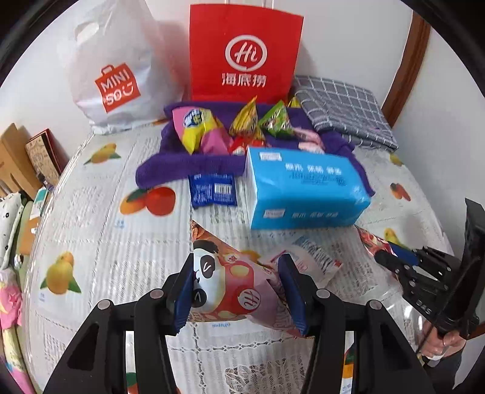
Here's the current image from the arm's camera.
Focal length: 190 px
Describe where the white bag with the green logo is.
The white bag is at the top left of the table, but its logo is red, not green.
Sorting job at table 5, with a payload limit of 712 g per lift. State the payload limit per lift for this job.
712 g
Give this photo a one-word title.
Packets
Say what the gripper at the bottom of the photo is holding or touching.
It appears to be holding a crinkled orange-brown packet between its black jaws.
Nearer to camera: the folded grey checked cloth seen at (346, 106), or the purple towel seen at (182, 164)?
the purple towel
